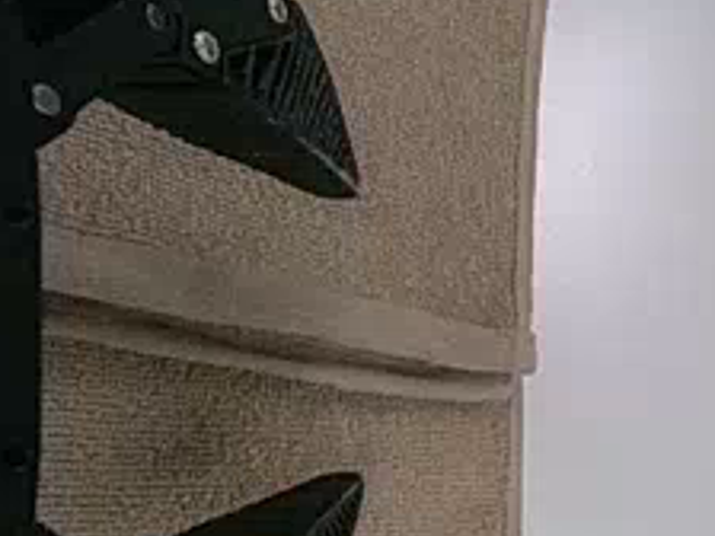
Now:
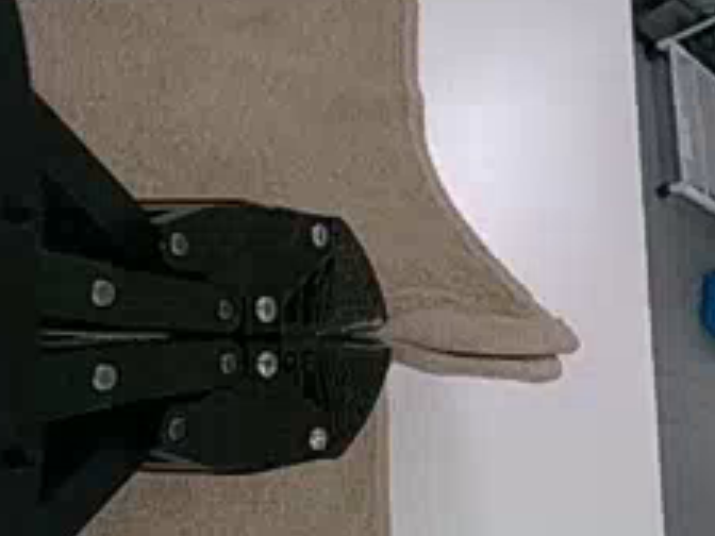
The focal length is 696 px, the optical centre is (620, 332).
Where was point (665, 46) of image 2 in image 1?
out of view
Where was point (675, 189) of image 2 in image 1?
out of view
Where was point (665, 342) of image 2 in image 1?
out of view
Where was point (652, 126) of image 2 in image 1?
out of view
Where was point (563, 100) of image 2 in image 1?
out of view
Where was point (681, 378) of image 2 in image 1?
out of view
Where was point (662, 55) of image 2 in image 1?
out of view
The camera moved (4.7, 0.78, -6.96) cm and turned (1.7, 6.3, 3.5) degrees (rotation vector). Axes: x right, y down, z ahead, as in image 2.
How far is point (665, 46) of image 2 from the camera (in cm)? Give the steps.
Same point in image 1: out of view, so can't triangulate
Estimated depth ≈ 226.9 cm
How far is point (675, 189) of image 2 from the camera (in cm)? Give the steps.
Same point in image 1: out of view, so can't triangulate
Estimated depth ≈ 211.7 cm
